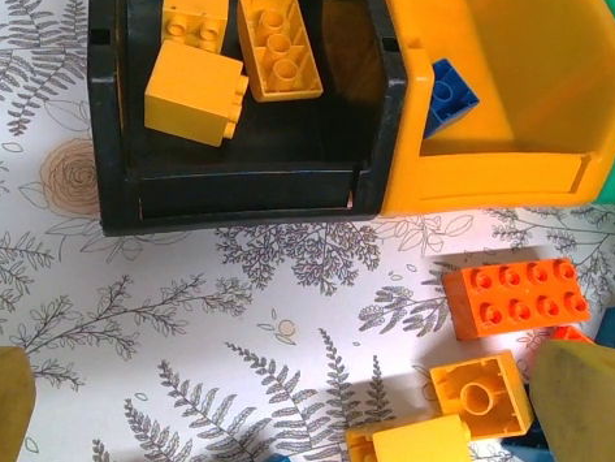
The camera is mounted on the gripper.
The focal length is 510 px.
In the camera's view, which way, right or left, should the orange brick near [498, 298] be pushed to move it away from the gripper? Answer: right
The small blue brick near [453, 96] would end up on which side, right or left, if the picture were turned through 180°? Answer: left
